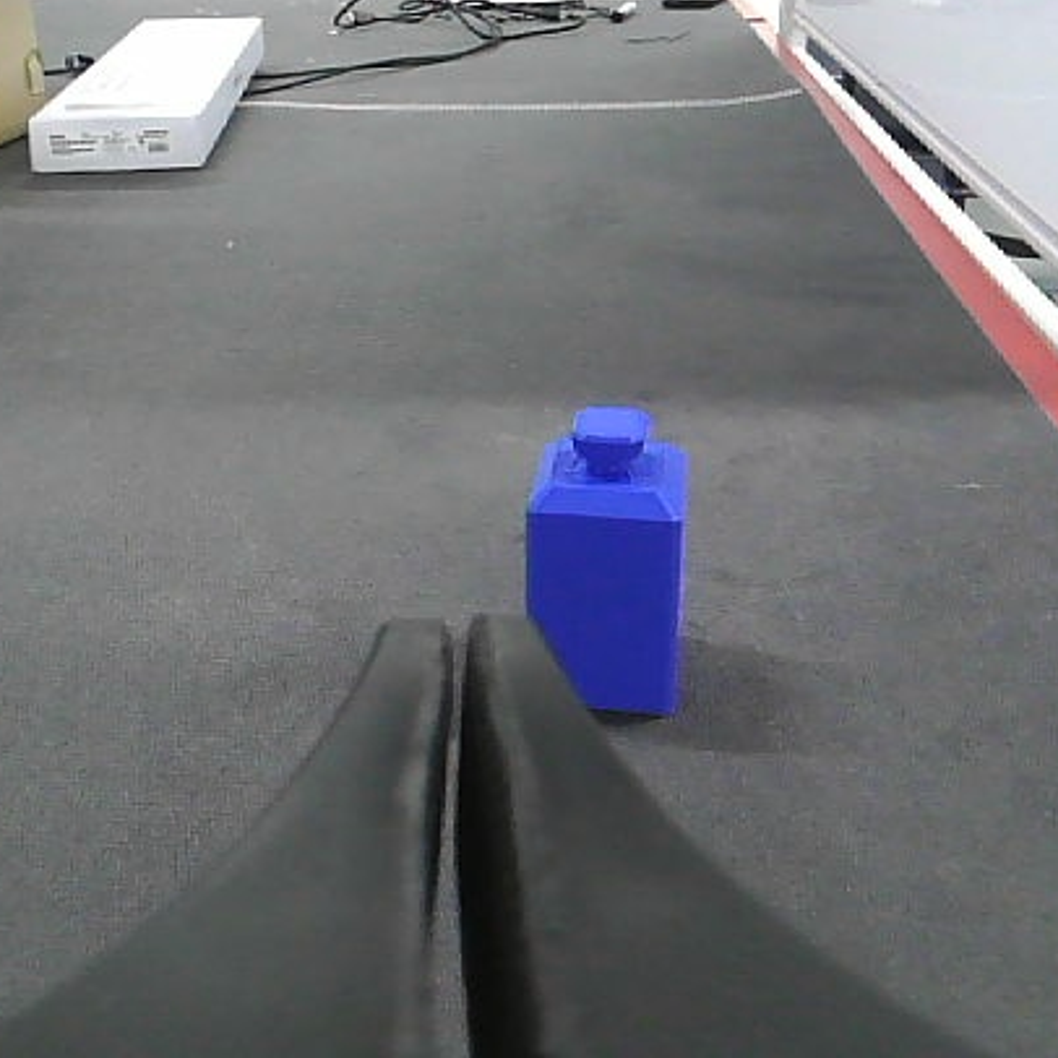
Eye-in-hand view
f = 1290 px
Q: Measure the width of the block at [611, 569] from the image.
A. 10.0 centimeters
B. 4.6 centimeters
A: B
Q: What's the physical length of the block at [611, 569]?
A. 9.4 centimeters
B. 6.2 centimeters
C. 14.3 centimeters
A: A
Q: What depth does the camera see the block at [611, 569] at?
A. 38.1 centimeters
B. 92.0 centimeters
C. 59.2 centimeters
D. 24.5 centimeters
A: A
